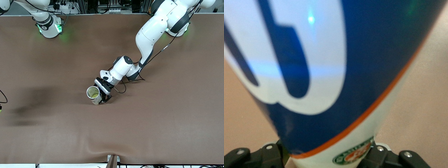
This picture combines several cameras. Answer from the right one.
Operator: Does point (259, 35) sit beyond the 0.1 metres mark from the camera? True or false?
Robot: false
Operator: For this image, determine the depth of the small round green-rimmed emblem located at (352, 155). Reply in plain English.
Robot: From the lens, the small round green-rimmed emblem located at (352, 155) is about 0.083 metres away.
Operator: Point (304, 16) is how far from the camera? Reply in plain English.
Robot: The camera depth at point (304, 16) is 0.041 metres.
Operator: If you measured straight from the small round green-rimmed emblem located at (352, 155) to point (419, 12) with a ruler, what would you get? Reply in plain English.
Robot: The Euclidean distance from the small round green-rimmed emblem located at (352, 155) to point (419, 12) measures 0.086 metres.
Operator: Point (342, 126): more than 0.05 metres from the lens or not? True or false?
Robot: true
